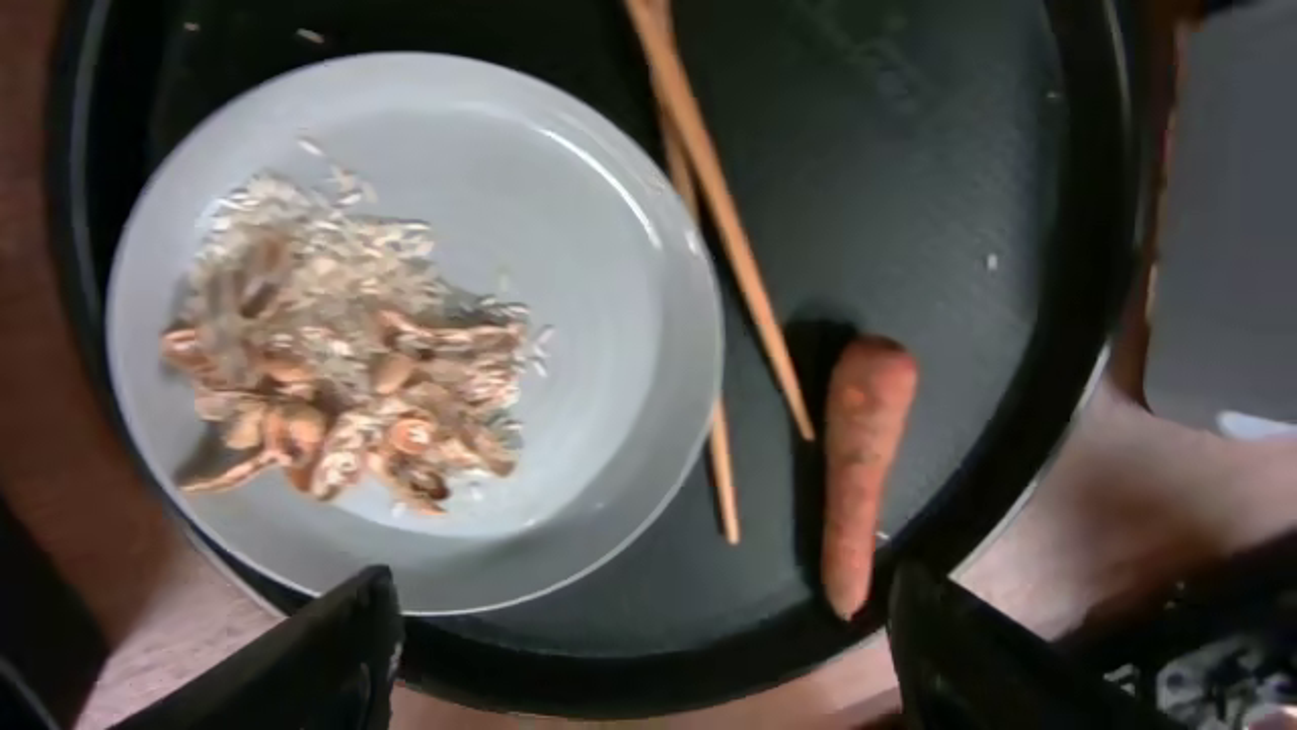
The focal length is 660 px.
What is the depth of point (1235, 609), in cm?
33.8
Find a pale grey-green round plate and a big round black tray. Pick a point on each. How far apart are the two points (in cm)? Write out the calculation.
Pale grey-green round plate: pixel (493, 161), depth ≈ 21.0 cm
Big round black tray: pixel (925, 122), depth ≈ 24.2 cm
Gap in the image plane ≈ 15.4 cm
Depth gap = 24.2 - 21.0 = 3.2 cm
Straight-line distance = √(gap in the image plane² + depth gap²) = √(15.4² + 3.2²) = 15.7 cm
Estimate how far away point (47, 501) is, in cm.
22.2
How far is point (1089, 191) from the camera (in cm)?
25.8
